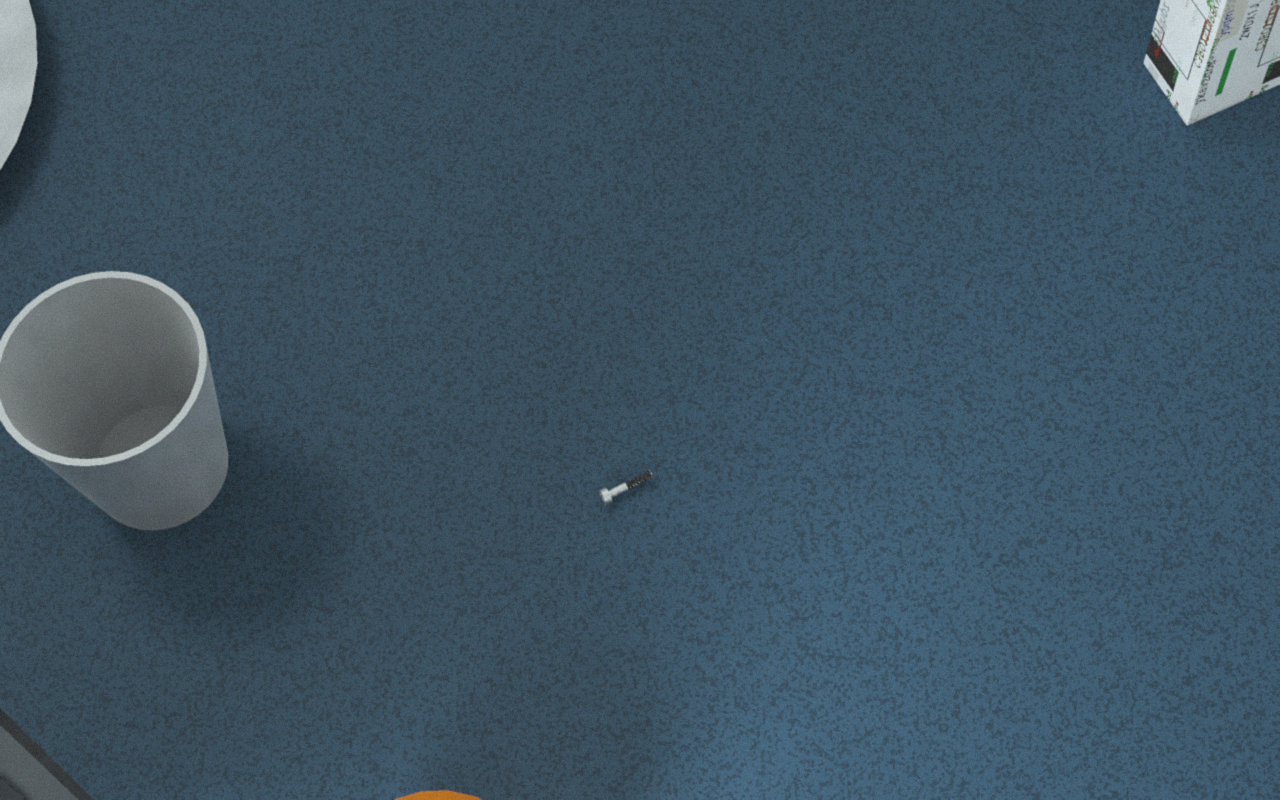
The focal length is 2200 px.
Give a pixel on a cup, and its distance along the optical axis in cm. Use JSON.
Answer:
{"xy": [116, 396], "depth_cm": 98.2}

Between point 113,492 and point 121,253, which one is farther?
point 121,253

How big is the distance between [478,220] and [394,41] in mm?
112

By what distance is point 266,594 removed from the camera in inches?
37.78

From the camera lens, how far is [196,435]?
91.2cm

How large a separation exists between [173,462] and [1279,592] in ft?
1.536

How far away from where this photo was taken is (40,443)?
0.921m

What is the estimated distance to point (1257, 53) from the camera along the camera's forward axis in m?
1.005

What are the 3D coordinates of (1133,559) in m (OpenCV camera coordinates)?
(0.212, 0.068, 0.946)

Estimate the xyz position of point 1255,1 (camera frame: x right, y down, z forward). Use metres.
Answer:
(0.268, -0.174, 0.961)

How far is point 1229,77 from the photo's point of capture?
1.014 metres

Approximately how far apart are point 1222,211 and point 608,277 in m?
0.285

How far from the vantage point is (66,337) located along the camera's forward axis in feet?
3.074

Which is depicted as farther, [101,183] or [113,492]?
[101,183]

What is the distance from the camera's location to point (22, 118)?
1.052 metres

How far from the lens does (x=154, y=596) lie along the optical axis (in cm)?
96.2

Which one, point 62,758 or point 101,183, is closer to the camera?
point 62,758

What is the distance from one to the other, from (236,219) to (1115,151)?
415 millimetres
